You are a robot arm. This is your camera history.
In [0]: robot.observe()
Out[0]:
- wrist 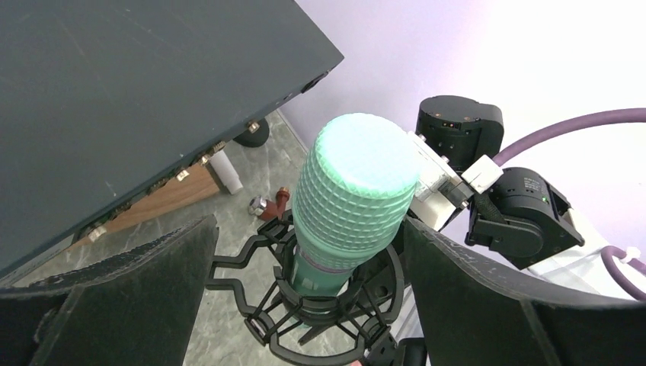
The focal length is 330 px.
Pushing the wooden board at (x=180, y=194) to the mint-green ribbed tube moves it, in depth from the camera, closer
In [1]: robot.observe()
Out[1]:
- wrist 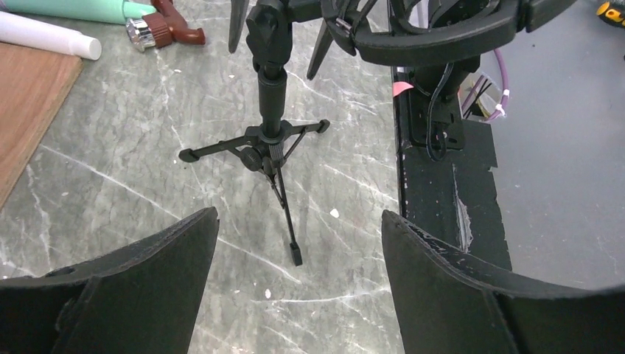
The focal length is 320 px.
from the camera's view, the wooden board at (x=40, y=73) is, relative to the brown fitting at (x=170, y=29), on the left.
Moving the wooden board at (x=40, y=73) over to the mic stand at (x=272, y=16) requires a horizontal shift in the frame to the right.
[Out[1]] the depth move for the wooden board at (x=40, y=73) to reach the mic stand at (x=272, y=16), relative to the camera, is closer
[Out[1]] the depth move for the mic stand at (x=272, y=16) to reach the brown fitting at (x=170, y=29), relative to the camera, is farther
